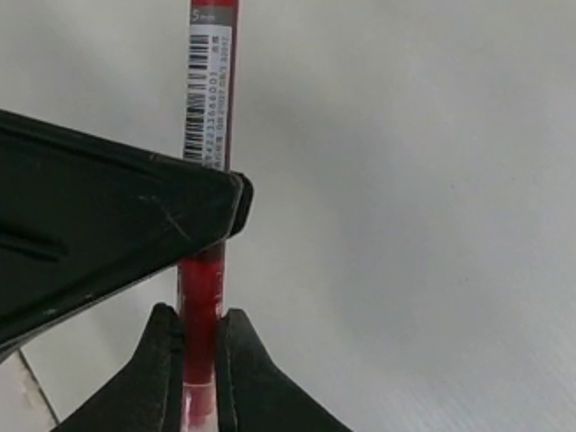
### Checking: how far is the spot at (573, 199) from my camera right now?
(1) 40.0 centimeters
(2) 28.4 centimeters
2

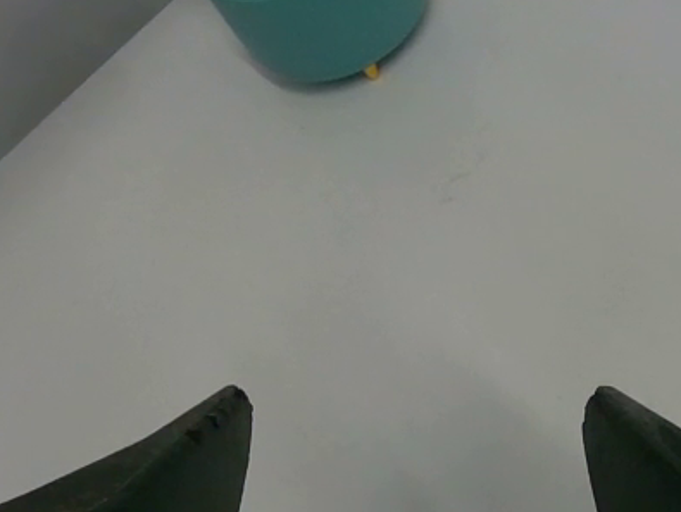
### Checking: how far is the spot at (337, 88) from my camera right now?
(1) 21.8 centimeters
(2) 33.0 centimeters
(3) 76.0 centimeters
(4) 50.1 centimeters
4

